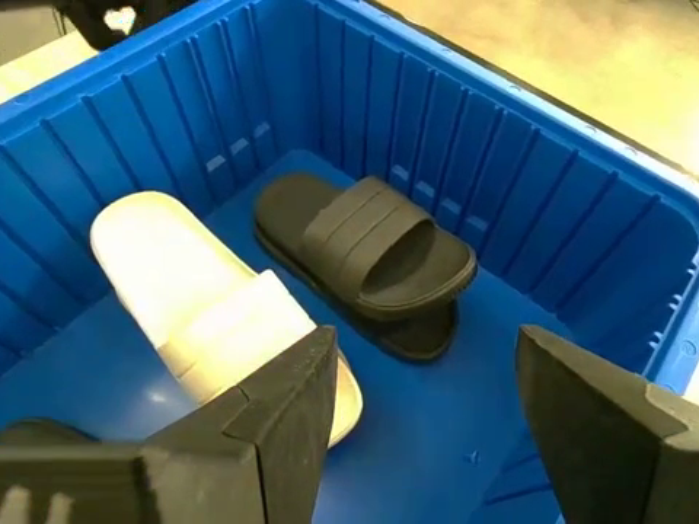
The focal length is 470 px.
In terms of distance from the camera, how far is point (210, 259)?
372 millimetres

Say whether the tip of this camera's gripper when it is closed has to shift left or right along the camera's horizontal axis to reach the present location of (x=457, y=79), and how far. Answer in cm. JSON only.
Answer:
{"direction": "right", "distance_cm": 6.2}

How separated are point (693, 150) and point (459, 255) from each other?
1.989m

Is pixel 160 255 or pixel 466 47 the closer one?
pixel 160 255

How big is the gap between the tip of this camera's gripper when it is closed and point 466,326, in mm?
348

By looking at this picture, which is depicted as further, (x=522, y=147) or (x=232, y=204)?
(x=232, y=204)

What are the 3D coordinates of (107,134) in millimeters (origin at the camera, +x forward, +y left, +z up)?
(371, 182, 96)

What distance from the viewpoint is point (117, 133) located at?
1.245ft

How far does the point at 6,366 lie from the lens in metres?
0.420

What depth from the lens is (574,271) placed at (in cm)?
38.5

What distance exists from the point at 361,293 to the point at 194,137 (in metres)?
0.224

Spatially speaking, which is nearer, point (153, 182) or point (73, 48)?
point (153, 182)

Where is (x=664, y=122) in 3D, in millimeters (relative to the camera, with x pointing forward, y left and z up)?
(1849, -1312, 580)

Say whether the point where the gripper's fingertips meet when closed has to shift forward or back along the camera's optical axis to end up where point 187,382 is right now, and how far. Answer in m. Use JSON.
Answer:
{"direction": "forward", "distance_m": 0.219}

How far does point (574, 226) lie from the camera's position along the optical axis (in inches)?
13.93

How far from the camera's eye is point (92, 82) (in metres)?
0.346

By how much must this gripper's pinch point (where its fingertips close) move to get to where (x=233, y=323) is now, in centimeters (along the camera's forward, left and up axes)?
(22.8, 9.9, -2.4)

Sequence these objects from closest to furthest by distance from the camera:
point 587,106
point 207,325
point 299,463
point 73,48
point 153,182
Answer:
1. point 299,463
2. point 207,325
3. point 153,182
4. point 73,48
5. point 587,106

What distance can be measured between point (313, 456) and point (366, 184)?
1.013 ft

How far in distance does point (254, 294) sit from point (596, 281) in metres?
0.271

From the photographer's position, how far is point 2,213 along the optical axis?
0.342 m

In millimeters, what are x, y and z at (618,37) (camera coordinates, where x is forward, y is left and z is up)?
(2136, -1280, 1074)

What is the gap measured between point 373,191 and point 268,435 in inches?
12.65

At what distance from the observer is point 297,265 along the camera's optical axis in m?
0.445

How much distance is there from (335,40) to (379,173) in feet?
0.450

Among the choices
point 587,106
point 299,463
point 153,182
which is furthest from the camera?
point 587,106

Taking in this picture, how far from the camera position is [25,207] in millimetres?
352
